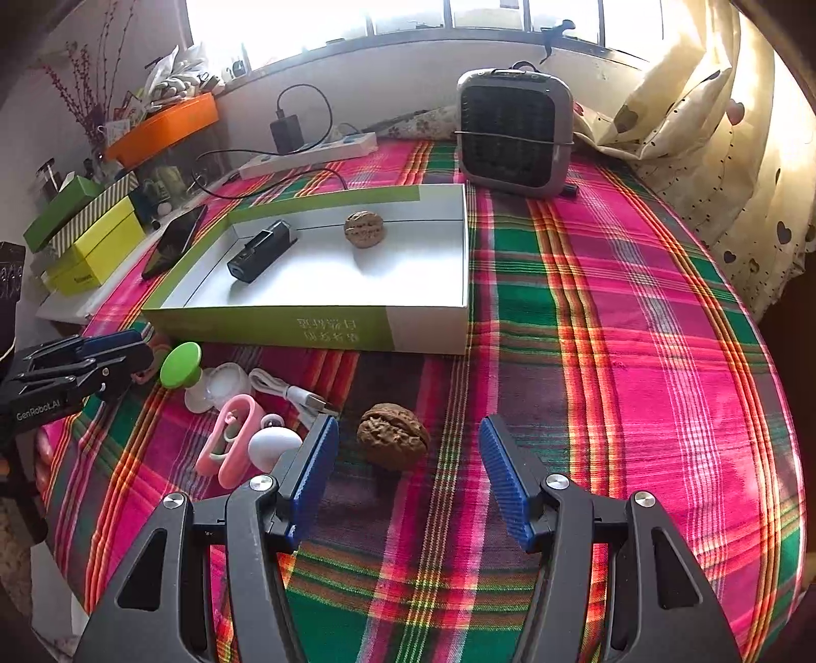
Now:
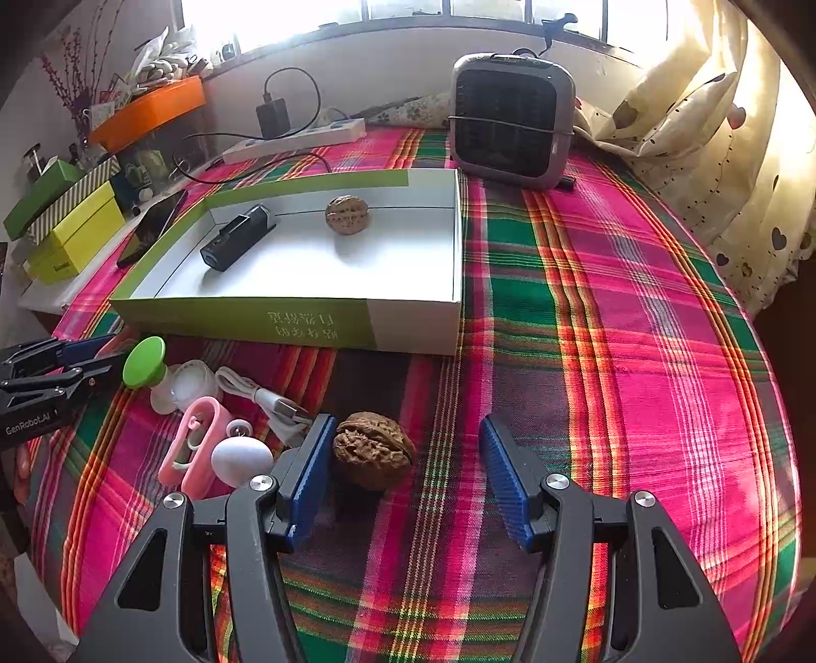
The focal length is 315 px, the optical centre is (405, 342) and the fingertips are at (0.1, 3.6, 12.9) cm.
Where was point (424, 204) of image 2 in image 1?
[434, 217]
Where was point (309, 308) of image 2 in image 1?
[333, 315]
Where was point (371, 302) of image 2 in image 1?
[389, 309]
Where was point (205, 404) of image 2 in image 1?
[240, 401]
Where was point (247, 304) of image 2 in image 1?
[274, 312]
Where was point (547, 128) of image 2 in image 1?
[548, 140]
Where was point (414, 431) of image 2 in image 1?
[429, 420]
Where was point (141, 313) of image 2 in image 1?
[172, 322]
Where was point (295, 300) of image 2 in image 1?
[318, 307]
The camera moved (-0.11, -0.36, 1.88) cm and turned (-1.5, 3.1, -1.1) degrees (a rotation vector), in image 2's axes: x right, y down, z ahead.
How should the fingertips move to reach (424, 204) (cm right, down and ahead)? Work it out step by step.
Same point in image 1: (434, 217)
Lens distortion: small
Without the rotation = (434, 217) rotated by (1.5, -3.1, 1.1) degrees = (420, 208)
Disparity in x = 420 - 424 = -4 px, too small to triangulate
Estimated depth ≈ 23.2 cm
Right of the camera ≈ 1.4 cm
Down from the camera ≈ -10.9 cm
Offset = (right, down, depth) - fingertips = (1.4, -10.9, 23.2) - (0.1, 3.6, 12.9) = (1.3, -14.5, 10.3) cm
Would the fingertips close on that exact spot? no
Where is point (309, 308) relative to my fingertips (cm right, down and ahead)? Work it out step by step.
Same point in image 1: (333, 315)
Lens distortion: small
Without the rotation = (333, 315) rotated by (1.5, -3.1, 1.1) degrees = (315, 305)
Disparity in x = 315 - 309 = 6 px, too small to triangulate
Estimated depth ≈ 13.3 cm
Right of the camera ≈ -4.2 cm
Down from the camera ≈ -1.5 cm
Offset = (right, down, depth) - fingertips = (-4.2, -1.5, 13.3) - (0.1, 3.6, 12.9) = (-4.3, -5.1, 0.4) cm
Would the fingertips close on that exact spot? no
